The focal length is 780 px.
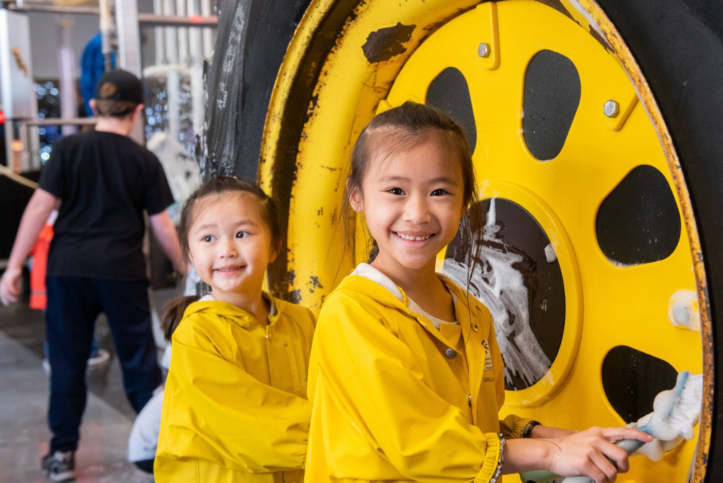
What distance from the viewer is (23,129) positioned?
20.3 ft

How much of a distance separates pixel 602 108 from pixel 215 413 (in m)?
0.76

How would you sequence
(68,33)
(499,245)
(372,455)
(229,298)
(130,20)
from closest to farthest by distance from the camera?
1. (372,455)
2. (499,245)
3. (229,298)
4. (130,20)
5. (68,33)

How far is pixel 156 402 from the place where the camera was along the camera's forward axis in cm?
213

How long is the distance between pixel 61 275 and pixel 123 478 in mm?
718

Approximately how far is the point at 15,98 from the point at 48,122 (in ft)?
2.12

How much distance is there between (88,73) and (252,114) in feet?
10.4

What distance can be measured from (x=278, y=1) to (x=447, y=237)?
563mm

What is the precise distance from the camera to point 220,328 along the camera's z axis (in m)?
1.35

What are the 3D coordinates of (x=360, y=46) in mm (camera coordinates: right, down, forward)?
(-2, -320, 1273)

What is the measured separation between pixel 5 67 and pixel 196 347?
326cm

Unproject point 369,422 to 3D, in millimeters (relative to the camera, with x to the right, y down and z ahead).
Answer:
(10, 215, 928)

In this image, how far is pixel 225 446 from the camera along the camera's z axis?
1.27 m

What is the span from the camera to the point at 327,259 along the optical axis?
4.83 ft

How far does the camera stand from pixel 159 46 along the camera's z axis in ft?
17.9

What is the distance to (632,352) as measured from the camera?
3.06 feet

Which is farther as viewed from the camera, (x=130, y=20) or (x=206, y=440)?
(x=130, y=20)

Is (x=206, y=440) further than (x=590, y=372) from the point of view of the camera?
Yes

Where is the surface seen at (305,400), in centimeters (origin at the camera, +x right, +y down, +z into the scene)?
(-9, 26, 131)

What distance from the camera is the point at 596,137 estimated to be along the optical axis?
961mm

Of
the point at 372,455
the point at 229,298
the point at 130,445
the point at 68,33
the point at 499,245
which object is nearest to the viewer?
the point at 372,455

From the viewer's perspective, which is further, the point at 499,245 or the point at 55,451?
the point at 55,451

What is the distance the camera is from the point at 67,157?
2.71 metres
